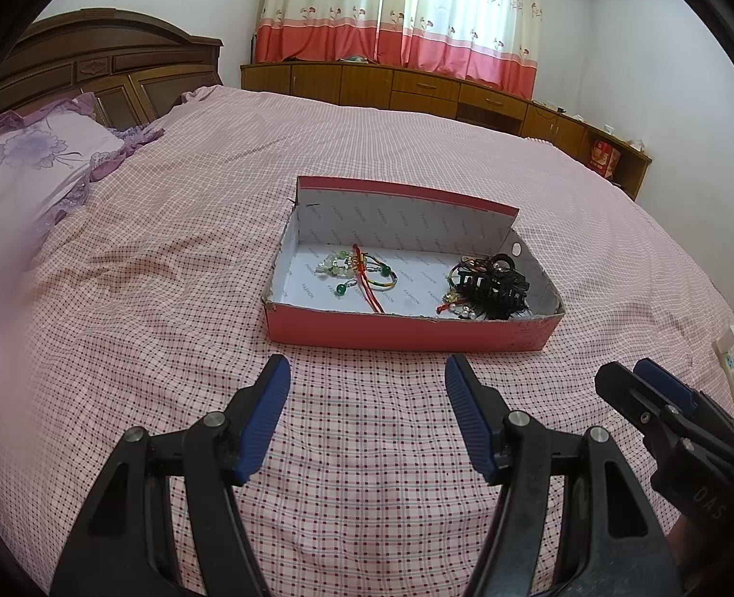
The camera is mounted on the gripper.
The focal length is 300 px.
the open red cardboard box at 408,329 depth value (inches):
8.8
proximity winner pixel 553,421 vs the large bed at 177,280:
pixel 553,421
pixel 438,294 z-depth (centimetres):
30.4
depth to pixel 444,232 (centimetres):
34.2
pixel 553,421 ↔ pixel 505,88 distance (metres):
2.702
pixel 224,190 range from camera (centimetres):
42.8
